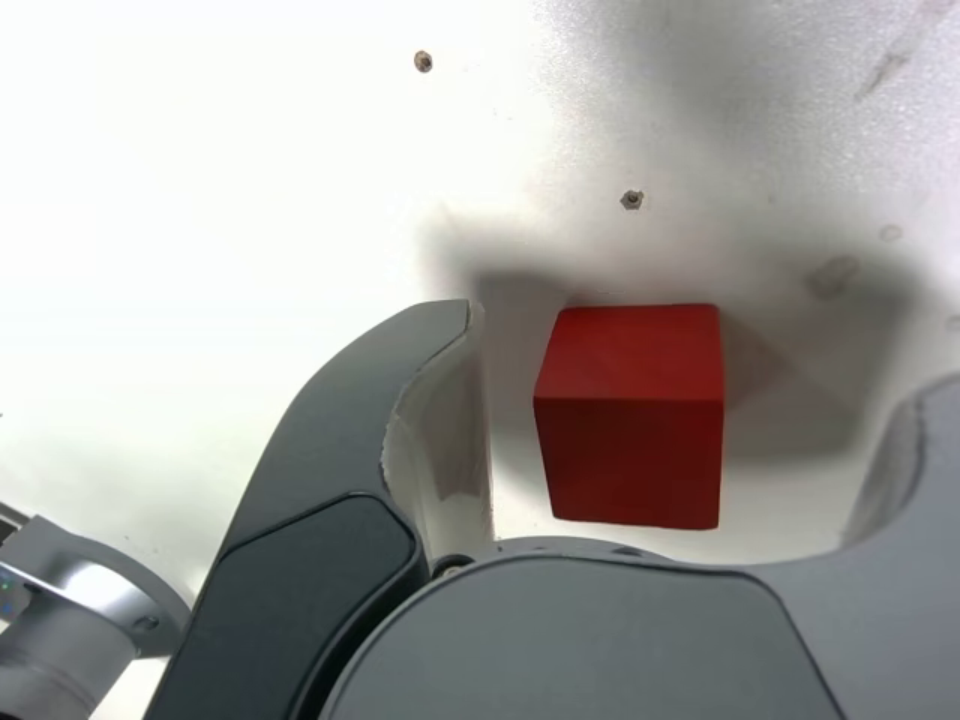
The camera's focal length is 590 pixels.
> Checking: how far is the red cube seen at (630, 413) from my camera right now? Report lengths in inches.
approximately 4.7 in
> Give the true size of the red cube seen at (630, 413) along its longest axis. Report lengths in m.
approximately 0.054 m
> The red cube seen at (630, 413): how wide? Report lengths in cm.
approximately 3.7 cm
